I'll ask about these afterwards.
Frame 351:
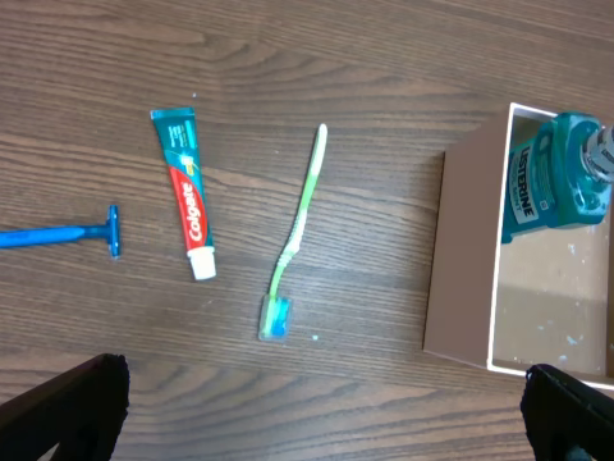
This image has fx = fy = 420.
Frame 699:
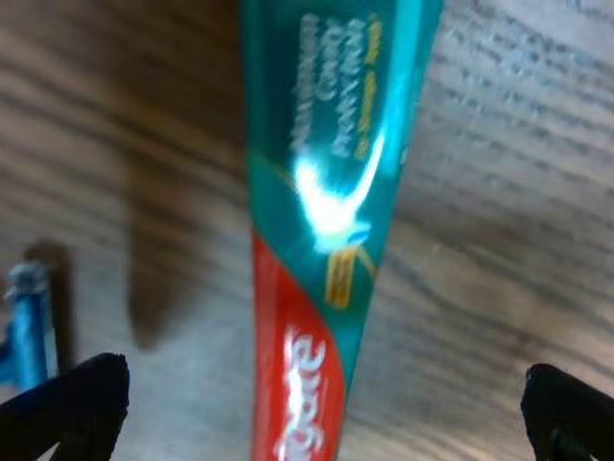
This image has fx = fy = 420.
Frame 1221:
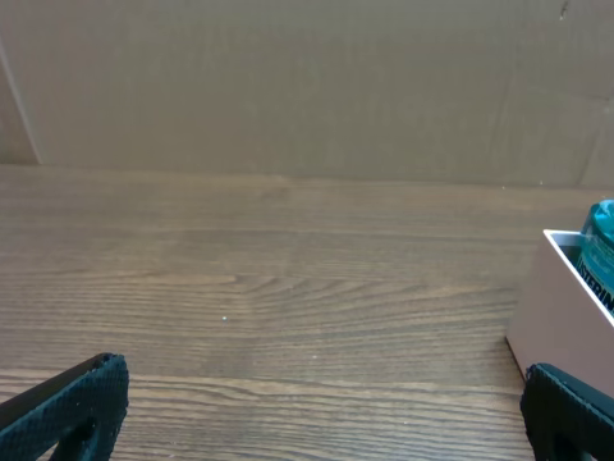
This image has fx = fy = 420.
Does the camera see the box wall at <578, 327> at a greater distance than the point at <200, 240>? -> no
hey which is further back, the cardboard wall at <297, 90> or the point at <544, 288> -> the cardboard wall at <297, 90>
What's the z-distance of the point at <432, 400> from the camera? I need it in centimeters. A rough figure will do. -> 29 centimetres
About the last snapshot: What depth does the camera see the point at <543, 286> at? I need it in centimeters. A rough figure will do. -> 28 centimetres
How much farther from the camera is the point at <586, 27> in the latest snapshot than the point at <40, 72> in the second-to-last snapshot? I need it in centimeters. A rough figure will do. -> 42 centimetres
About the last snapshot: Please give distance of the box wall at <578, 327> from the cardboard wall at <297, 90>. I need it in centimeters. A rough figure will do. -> 44 centimetres
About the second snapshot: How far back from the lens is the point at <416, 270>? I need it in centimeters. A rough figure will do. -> 9 centimetres
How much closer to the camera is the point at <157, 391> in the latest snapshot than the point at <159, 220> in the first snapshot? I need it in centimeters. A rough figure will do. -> 5 centimetres
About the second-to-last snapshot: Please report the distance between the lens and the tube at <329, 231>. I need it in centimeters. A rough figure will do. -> 7 centimetres
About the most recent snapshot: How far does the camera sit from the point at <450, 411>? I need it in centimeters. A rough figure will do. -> 28 centimetres
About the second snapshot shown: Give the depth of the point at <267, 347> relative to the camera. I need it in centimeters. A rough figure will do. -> 8 centimetres
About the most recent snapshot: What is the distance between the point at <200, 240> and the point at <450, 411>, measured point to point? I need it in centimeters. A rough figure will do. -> 30 centimetres
